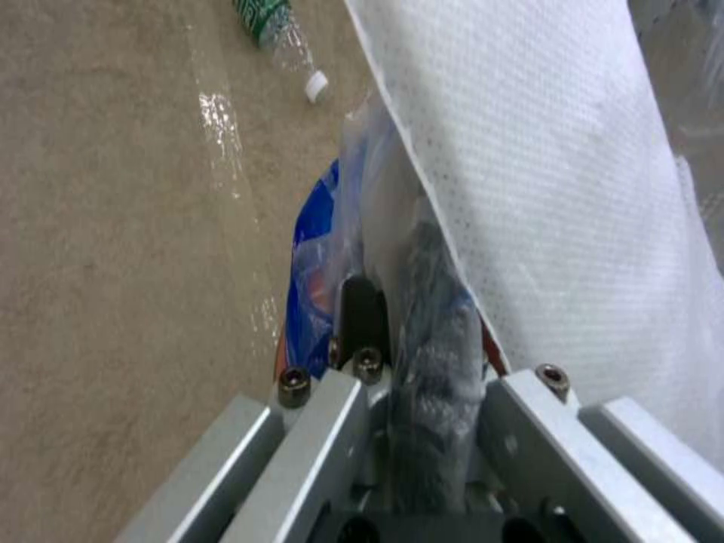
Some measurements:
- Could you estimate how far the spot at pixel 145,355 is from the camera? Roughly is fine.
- 0.37 m
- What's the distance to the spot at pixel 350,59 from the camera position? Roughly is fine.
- 0.60 m
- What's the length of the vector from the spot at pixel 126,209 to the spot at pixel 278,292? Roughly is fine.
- 0.18 m
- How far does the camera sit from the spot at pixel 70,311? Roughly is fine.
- 0.35 m
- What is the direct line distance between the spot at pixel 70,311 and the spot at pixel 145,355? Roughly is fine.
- 0.07 m
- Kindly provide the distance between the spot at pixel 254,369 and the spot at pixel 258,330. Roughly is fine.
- 0.03 m
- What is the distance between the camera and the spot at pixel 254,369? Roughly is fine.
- 0.41 m
